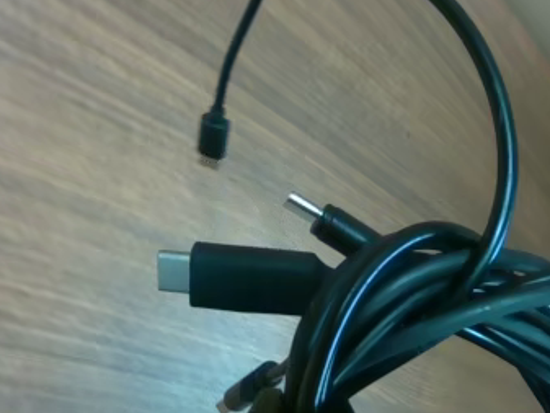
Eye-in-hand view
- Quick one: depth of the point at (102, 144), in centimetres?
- Around 26.5 centimetres.
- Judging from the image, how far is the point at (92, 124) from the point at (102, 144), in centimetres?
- It comes to 1.0 centimetres.
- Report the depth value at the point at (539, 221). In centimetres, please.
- 55.8 centimetres.
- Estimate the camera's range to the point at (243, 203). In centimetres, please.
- About 31.8 centimetres.
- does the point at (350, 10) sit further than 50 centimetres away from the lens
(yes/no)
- no
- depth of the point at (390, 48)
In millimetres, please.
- That's 397 millimetres.
